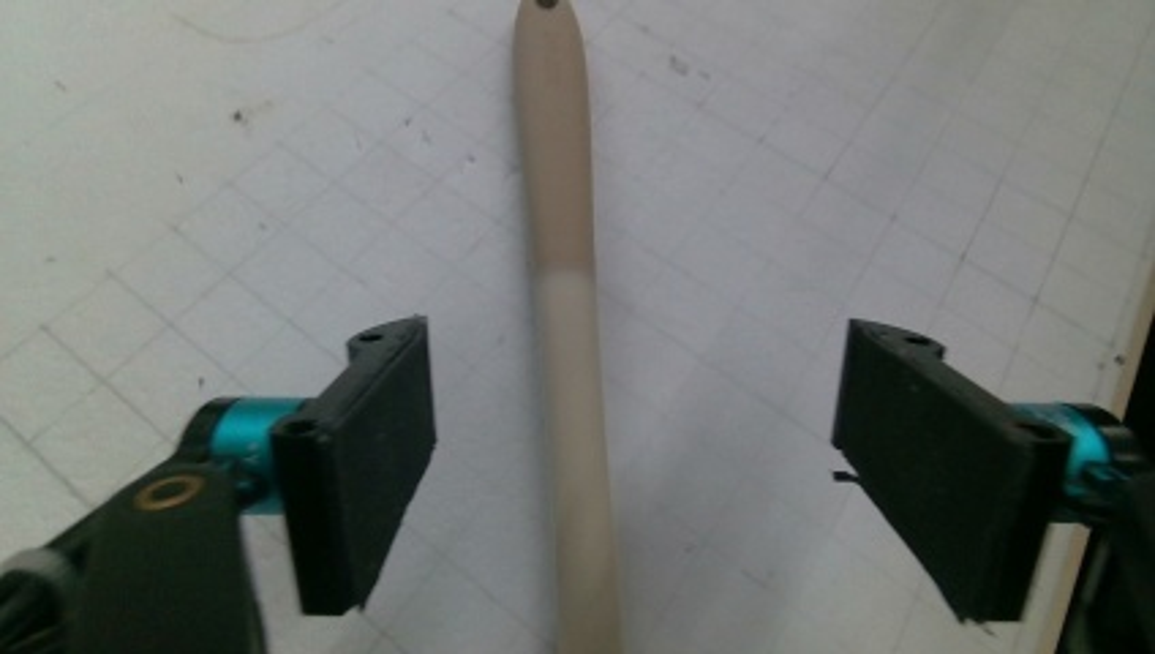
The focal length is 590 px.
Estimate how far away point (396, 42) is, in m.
0.20
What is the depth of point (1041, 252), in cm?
18.5
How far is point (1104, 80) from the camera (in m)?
0.22
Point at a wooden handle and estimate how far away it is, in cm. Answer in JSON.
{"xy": [546, 34], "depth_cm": 19.8}
